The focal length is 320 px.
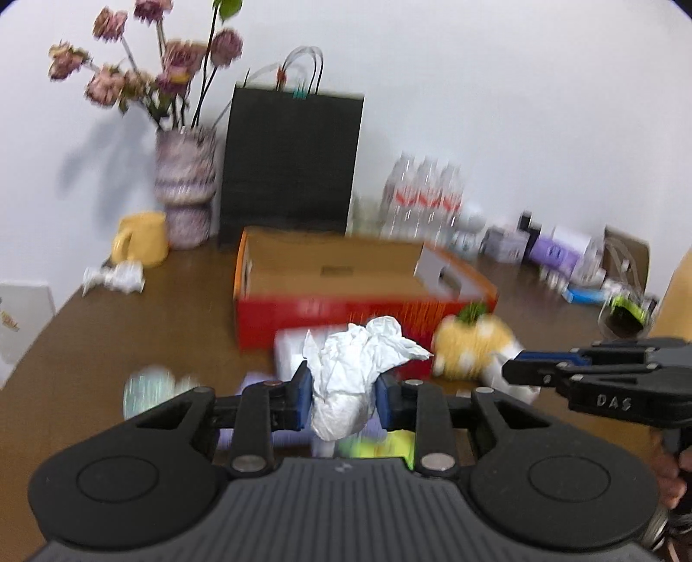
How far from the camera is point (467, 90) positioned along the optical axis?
0.681 metres

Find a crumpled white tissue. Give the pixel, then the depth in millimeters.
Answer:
(359,368), 136 millimeters

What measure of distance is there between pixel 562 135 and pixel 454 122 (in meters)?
0.427

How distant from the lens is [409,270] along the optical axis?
0.618m

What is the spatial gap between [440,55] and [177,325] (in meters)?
0.817

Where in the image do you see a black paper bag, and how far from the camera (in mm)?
(290, 164), 586 mm

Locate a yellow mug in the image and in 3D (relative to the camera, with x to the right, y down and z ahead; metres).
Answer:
[141,238], at (-0.355, -0.089, 0.479)

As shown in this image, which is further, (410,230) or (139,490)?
(410,230)

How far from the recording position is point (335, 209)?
640mm

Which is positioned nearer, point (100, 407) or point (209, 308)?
point (100, 407)

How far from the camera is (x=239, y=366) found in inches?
12.75

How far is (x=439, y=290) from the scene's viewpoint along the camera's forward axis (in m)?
0.543

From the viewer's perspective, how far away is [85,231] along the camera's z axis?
625mm

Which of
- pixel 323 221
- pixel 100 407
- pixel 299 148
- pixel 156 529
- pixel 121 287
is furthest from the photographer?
pixel 323 221

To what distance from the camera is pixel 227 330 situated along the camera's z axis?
37.9cm

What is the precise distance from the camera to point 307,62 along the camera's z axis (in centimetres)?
59.0

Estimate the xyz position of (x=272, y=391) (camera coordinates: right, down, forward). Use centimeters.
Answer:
(-2.4, 3.3, 10.1)

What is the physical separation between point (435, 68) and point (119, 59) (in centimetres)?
76.8

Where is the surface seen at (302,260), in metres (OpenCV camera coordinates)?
(-0.072, -0.051, 0.555)

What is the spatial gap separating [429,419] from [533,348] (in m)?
0.443

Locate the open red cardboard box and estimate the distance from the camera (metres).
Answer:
(329, 311), 0.343 metres
